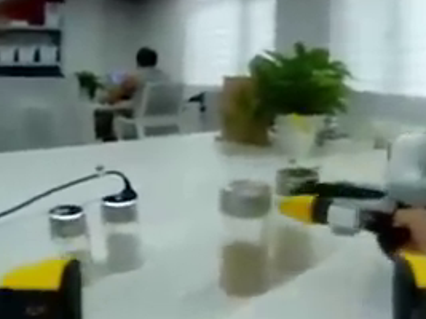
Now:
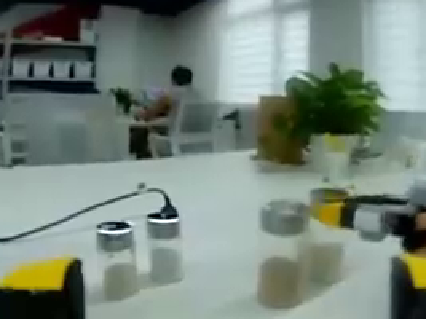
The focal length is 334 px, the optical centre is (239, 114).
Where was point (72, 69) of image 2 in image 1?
[37, 53]
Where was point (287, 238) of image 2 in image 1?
[250, 220]
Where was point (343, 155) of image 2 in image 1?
[309, 136]
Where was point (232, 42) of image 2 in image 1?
[197, 24]
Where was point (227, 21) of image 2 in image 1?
[193, 3]
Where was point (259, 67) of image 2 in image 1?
[225, 49]
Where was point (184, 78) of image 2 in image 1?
[148, 61]
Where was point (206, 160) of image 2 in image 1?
[168, 141]
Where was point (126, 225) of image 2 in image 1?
[79, 209]
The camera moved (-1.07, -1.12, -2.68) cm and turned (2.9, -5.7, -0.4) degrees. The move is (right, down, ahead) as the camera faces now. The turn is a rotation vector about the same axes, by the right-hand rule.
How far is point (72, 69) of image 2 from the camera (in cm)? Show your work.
Match in image 1: (37, 53)
Lens distortion: too large to triangulate
Depth ≈ 458.4 cm
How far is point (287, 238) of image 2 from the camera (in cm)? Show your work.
Match in image 1: (250, 220)
Lens distortion: too large to triangulate
Depth ≈ 33.6 cm
